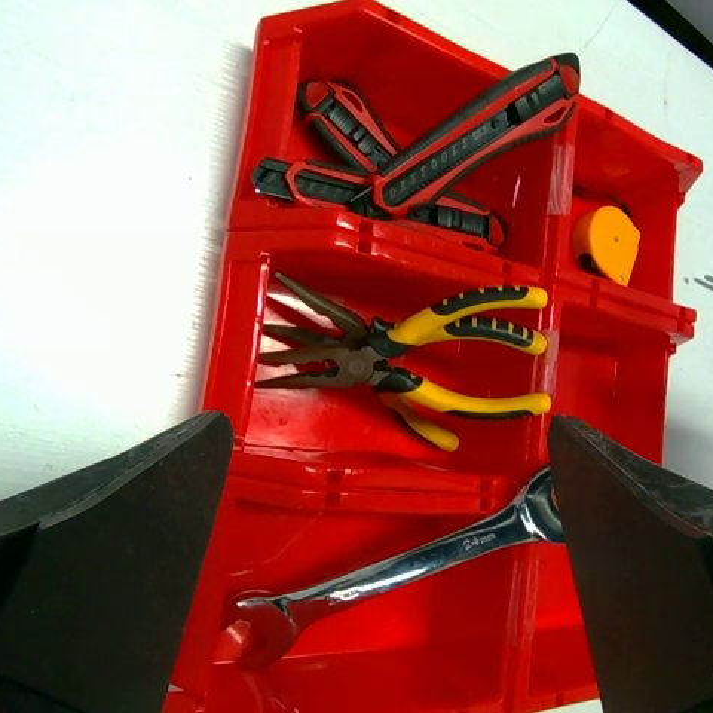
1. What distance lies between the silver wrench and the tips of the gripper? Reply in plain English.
The gap between the jaw tips and the silver wrench is about 21.4 cm.
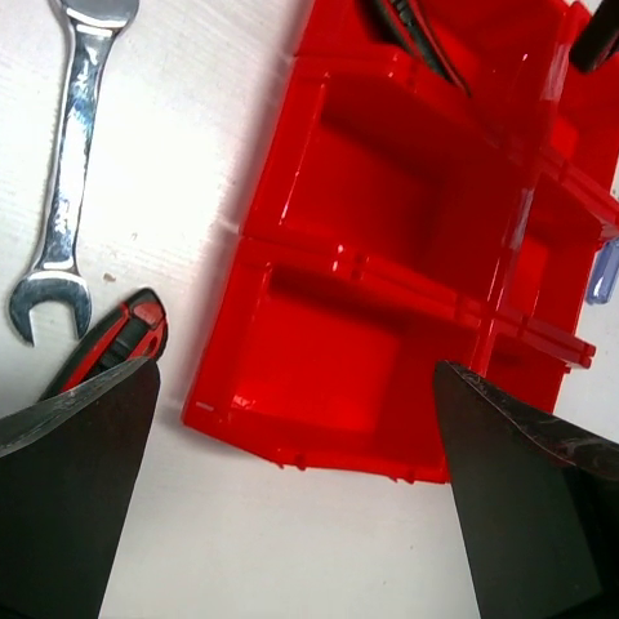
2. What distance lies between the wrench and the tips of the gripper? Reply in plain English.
The gap between the jaw tips and the wrench is about 25.5 cm.
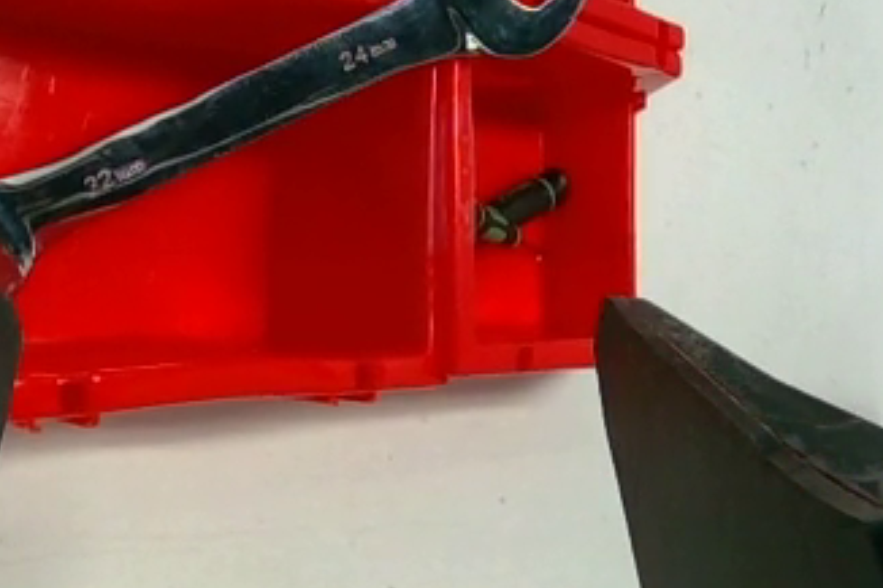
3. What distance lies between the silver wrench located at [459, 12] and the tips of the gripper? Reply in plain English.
The gap between the jaw tips and the silver wrench is about 17.8 cm.
